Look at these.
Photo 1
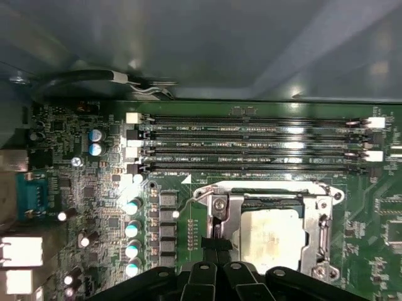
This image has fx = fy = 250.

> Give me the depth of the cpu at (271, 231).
164 millimeters.
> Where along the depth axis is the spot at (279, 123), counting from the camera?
166 millimeters.
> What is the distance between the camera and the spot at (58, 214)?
167 millimeters.
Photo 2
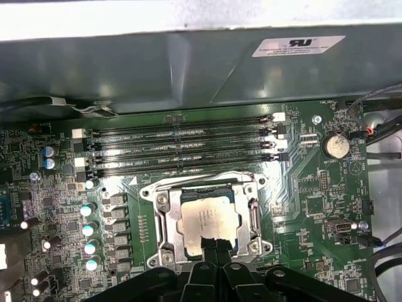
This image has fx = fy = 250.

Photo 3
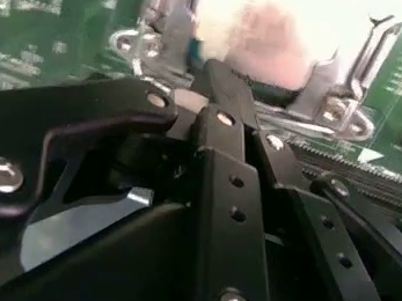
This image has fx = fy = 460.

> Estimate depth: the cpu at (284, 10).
147 millimeters.
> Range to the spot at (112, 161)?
110 millimeters.
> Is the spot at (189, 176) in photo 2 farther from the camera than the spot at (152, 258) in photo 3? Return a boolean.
True
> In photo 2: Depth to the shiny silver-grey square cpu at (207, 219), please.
195 millimeters.
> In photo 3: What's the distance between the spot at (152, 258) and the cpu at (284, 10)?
100 millimeters.
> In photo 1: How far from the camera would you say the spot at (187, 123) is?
165 millimeters.
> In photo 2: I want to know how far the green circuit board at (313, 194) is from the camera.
212 millimeters.
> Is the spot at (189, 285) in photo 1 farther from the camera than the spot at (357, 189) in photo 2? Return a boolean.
False
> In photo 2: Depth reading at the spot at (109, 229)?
195 millimeters.
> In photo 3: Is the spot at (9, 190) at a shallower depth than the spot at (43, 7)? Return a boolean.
True
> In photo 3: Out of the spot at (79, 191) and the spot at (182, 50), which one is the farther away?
The spot at (182, 50).
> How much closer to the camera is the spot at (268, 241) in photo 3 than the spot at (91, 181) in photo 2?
90 millimeters.
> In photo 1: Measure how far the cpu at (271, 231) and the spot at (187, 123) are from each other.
90 millimeters.
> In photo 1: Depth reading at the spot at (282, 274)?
106 millimeters.
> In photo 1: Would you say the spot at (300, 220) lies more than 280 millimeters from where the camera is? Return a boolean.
False
